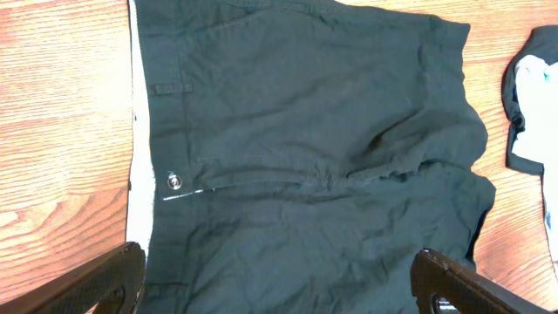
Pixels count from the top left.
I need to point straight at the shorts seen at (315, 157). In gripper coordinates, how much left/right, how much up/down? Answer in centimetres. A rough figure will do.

Right by 5 cm / down by 10 cm

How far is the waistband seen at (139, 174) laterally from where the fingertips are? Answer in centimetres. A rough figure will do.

Left by 16 cm

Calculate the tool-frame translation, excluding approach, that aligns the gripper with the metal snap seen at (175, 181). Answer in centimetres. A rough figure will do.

Left by 12 cm / down by 10 cm

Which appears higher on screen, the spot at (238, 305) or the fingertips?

The fingertips

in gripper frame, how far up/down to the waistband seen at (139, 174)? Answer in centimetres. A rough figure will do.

Down by 9 cm

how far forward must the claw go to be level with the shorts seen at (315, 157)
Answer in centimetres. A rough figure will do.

27 cm

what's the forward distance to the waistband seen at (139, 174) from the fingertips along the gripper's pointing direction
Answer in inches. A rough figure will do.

8 in

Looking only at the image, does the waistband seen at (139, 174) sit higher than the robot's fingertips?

Yes

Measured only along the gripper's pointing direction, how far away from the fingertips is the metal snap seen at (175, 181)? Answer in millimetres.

210 mm

